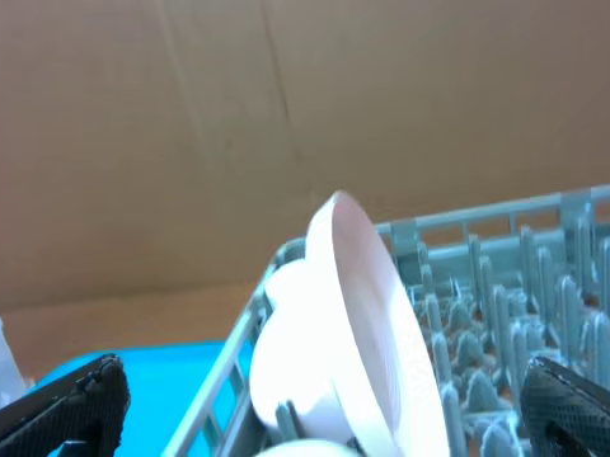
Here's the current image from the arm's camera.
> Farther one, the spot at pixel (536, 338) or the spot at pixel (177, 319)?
the spot at pixel (177, 319)
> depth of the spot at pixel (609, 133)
50.0 cm
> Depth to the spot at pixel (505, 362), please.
34.6 cm
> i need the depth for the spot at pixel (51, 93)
65.8 cm
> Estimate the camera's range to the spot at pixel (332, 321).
18.6 cm
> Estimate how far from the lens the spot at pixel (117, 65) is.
61.2 cm
